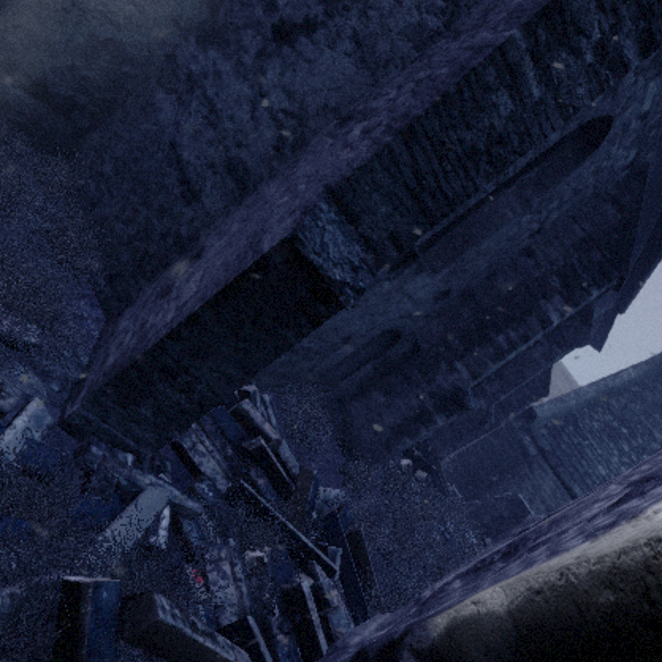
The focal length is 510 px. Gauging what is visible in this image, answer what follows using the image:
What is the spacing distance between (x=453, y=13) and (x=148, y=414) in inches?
154

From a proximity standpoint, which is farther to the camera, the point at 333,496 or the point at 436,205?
the point at 333,496

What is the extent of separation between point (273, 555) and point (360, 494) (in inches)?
130

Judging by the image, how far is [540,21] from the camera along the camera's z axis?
3099 millimetres

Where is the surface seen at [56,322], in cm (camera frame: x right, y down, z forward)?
(-219, -3, 427)

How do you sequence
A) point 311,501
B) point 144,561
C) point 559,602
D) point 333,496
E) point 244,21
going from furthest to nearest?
point 333,496 → point 244,21 → point 311,501 → point 144,561 → point 559,602

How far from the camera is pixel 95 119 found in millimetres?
5646

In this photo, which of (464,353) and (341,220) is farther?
(464,353)

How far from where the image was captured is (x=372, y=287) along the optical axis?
6.32 m

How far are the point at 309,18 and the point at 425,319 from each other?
4.41m

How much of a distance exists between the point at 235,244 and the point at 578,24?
2519mm

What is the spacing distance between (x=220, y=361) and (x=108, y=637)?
5.79 feet

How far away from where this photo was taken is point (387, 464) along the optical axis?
880cm

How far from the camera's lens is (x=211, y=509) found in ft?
13.7

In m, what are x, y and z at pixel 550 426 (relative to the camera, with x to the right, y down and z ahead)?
(6.78, 3.00, 14.93)

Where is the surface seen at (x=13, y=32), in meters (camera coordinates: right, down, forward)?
(-2.59, -2.39, 4.76)

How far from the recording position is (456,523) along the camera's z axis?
11072mm

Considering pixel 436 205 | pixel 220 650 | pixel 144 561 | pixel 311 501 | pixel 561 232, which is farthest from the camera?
pixel 561 232

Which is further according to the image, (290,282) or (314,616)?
(314,616)

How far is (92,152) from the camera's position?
5.68m

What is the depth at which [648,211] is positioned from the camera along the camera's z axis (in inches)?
373

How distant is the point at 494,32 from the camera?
339cm

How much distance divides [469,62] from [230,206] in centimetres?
236
